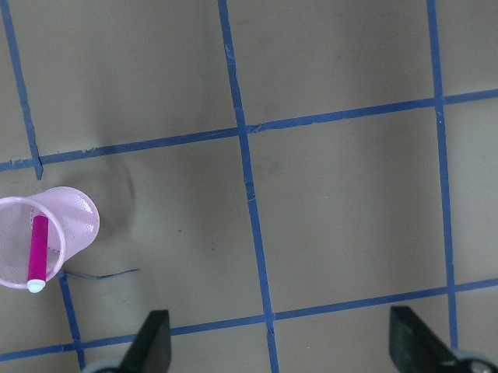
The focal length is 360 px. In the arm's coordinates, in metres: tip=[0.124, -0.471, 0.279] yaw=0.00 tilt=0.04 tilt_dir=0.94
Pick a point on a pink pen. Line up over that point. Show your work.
Pink pen: at (36, 270)
Going straight down, the gripper lands at: (255, 215)
Offset right in the image ≈ -0.211 m
Offset up in the image ≈ -0.030 m
Image right, in the arm's axes = (cos(yaw), sin(yaw)) = (cos(0.00), sin(0.00)) = (1.000, 0.000)
Image up, in the arm's axes = (-sin(yaw), cos(yaw)) = (0.000, 1.000)
Move = offset right × image right + offset up × image up = -0.211 × (1.000, 0.000) + (-0.030) × (0.000, 1.000) = (-0.211, -0.030) m
Target = tip + move = (0.124, -0.471) + (-0.211, -0.030) = (-0.087, -0.501) m
Distance to move = √((-0.211)² + (-0.030)²) = 0.213 m
Already lined up (within 0.02 m)? 0.213 ≥ 0.02, so no
